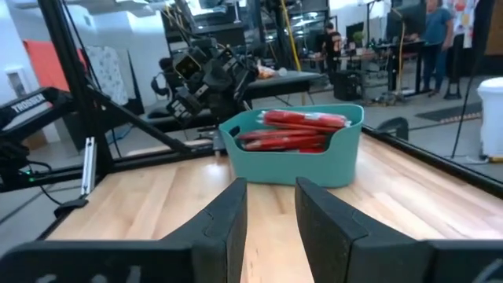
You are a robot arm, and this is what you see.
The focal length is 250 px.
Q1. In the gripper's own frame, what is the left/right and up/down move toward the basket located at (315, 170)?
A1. Right 10.4 centimetres, then down 14.5 centimetres.

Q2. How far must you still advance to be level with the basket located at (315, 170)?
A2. 30.6 centimetres.

